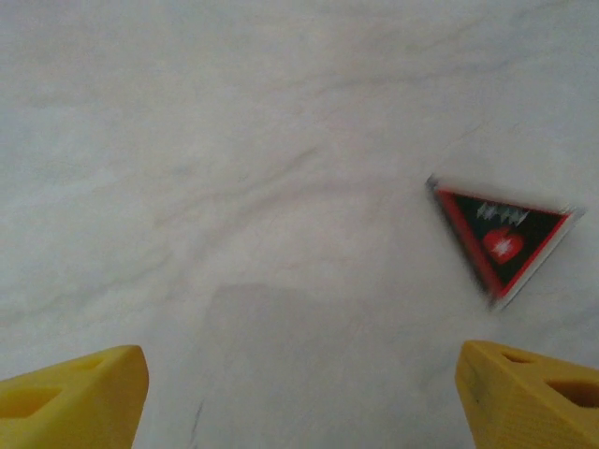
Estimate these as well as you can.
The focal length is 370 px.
**Question:** I'd like the distance from the camera to the small red-and-black triangle near x=504, y=238. No need to be exact.
**Answer:** Approximately 0.16m.

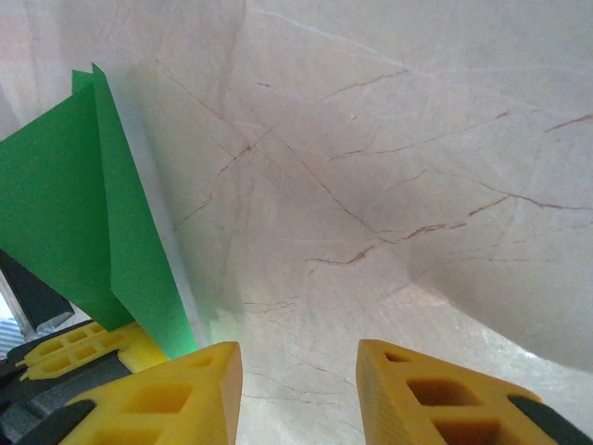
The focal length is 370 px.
**Question:** I'd like the distance from the camera to the plane near x=83, y=213. No need to be exact.
**Answer:** Approximately 0.17m.

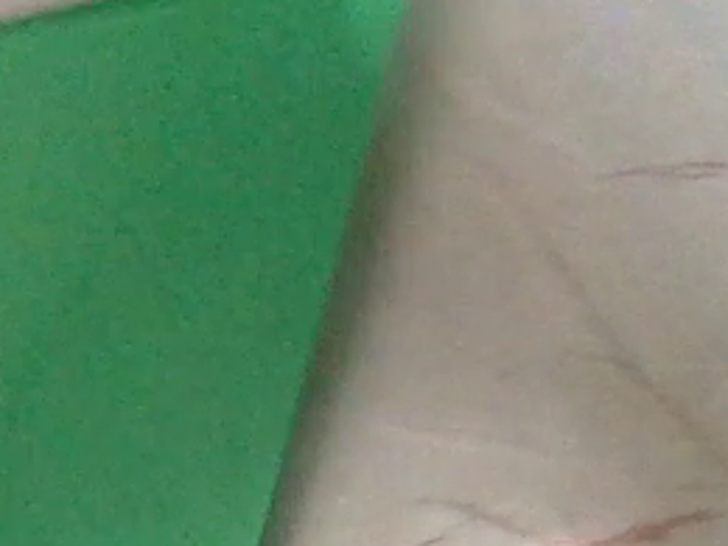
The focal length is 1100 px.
**Question:** I'd like the distance from the camera to the plane near x=40, y=357. No need to be exact.
**Answer:** Approximately 0.11m.

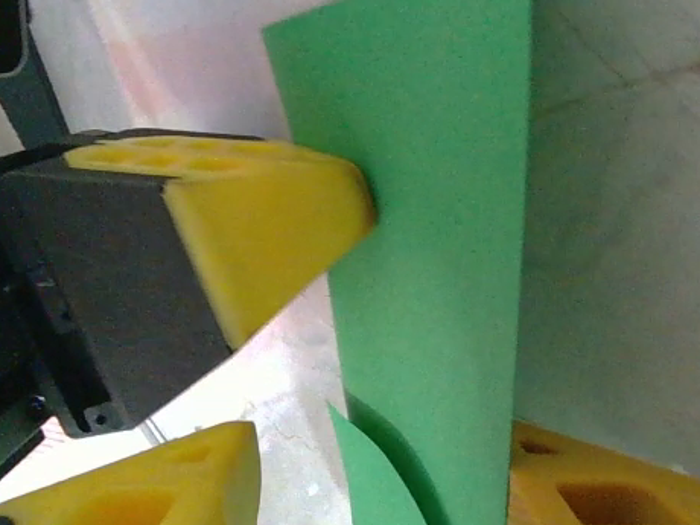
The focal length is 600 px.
**Question:** I'd like the distance from the camera to the paper near x=437, y=165. No need to be exact.
**Answer:** Approximately 0.10m.

